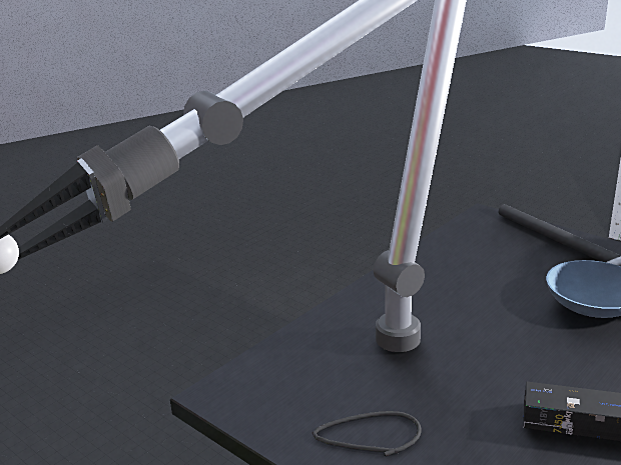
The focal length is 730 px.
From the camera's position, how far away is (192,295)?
8.117 feet

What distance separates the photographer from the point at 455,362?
107.4 centimetres

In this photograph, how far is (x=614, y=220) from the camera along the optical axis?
105.50 inches

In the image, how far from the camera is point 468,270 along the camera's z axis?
4.325 feet

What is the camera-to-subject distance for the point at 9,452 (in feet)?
5.99

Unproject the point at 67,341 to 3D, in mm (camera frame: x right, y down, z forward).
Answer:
(-748, 336, 2257)

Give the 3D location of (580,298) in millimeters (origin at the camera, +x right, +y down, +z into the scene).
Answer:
(447, 110, 1210)

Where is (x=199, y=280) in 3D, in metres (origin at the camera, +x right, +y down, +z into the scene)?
(-0.388, 0.168, 2.565)

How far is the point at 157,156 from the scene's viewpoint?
31.77 inches

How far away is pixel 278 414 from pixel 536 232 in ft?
2.34

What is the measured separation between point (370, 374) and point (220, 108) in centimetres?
45.2

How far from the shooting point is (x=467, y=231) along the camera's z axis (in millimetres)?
1460

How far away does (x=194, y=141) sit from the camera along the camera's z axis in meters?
0.84

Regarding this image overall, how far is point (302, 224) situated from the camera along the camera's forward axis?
2.94 m
